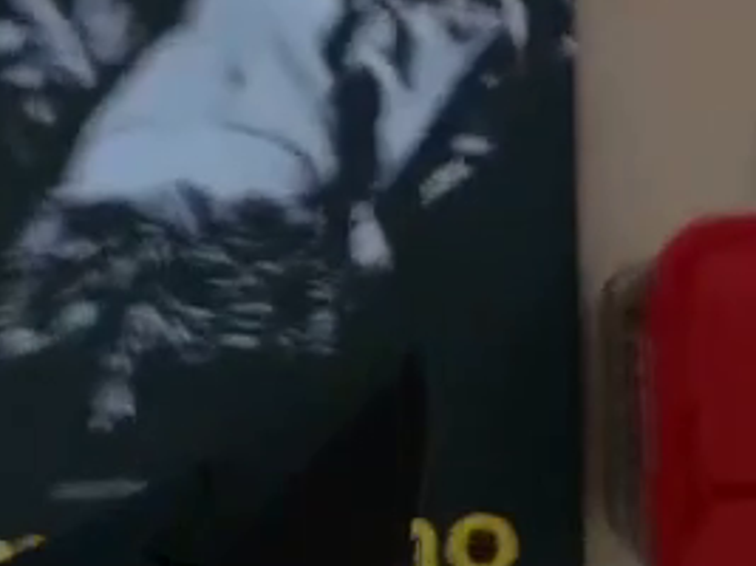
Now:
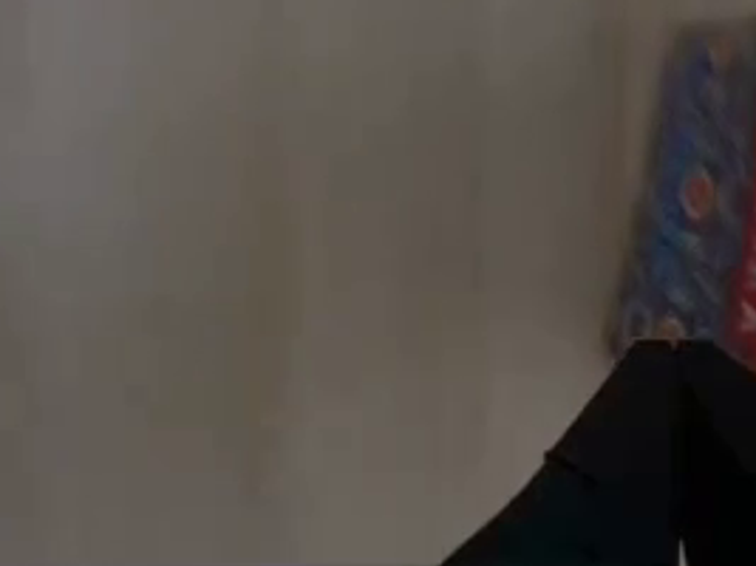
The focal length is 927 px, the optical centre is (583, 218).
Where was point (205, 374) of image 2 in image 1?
out of view
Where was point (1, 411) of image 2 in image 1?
out of view
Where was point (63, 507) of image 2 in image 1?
out of view
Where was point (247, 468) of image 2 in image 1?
out of view
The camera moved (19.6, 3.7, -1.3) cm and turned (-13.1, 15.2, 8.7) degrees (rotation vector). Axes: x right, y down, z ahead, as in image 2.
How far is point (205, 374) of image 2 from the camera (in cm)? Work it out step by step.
In image 1: out of view, so can't triangulate
Depth by eye ≈ 27.2 cm
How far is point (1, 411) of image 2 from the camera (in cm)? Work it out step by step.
In image 1: out of view, so can't triangulate
Depth by eye ≈ 25.5 cm
